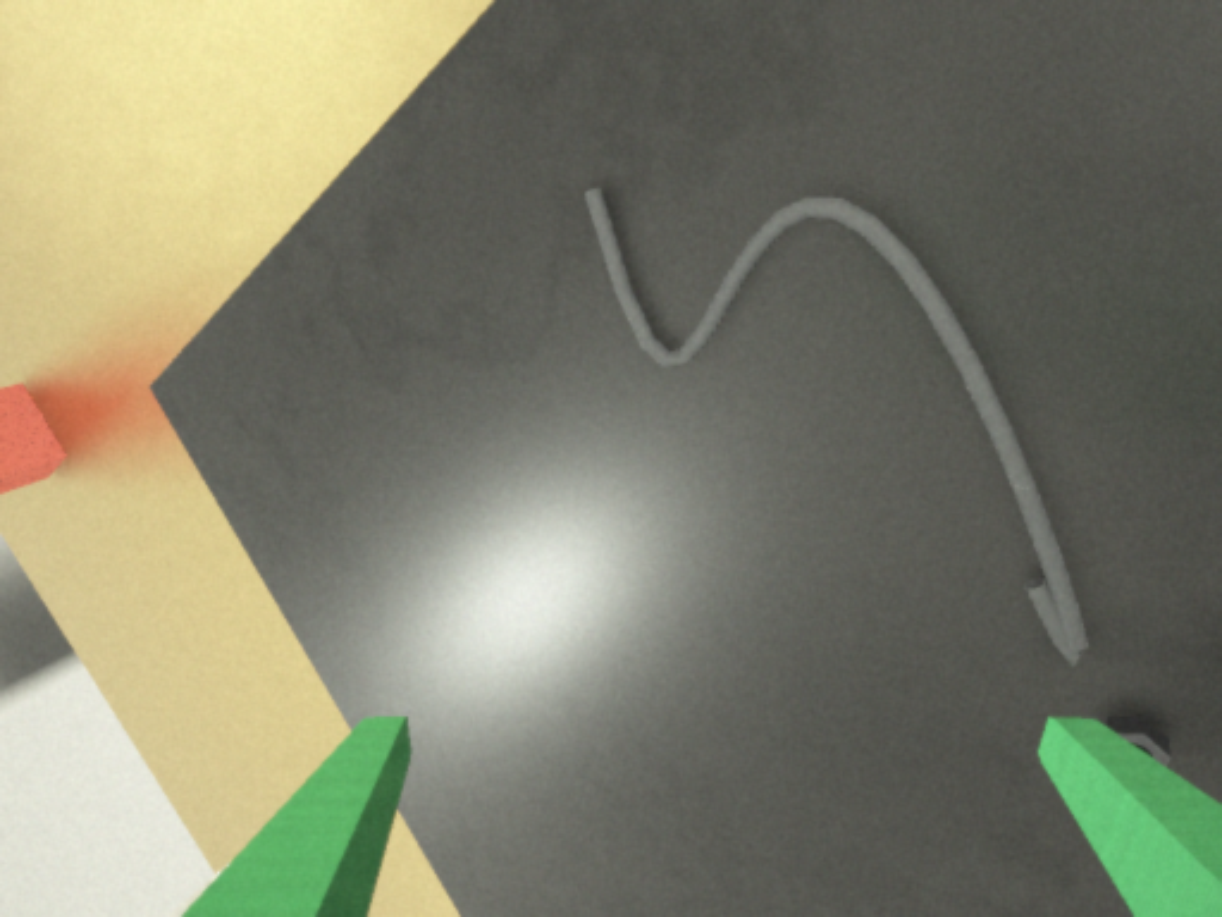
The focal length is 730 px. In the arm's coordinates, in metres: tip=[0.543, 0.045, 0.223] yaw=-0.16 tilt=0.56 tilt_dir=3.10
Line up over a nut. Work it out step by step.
Nut: at (1142, 736)
Going straight down, the gripper lands at: (903, 445)
Gap right in the picture ≈ 0.081 m
Gap up in the picture ≈ -0.071 m
Picture right, in the arm's axes = (cos(yaw), sin(yaw)) = (cos(-0.16), sin(-0.16)) = (0.987, -0.159)
Picture up, in the arm's axes = (-sin(yaw), cos(yaw)) = (0.159, 0.987)
Move = gap right * picture right + gap up * picture up = 0.081 * (0.987, -0.159) + (-0.071) * (0.159, 0.987) = (0.069, -0.083) m
Goal = tip + move = (0.543, 0.045) + (0.069, -0.083) = (0.612, -0.038) m
Length of the move = sqrt(0.069^2 + (-0.083)^2) = 0.108 m
Already lined up (within 0.02 m)? 0.108 >= 0.02, so no
